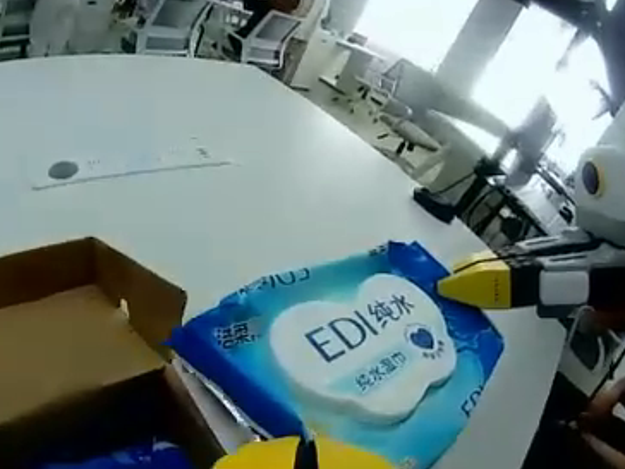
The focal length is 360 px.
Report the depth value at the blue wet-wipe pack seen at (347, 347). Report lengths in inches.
about 6.0 inches
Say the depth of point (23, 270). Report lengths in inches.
about 8.5 inches
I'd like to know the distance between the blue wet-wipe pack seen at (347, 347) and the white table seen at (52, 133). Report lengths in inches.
about 20.7 inches
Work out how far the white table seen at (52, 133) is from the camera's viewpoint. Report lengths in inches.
about 16.6 inches
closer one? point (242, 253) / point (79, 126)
point (242, 253)
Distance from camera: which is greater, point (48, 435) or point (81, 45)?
point (81, 45)
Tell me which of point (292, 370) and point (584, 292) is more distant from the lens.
point (584, 292)
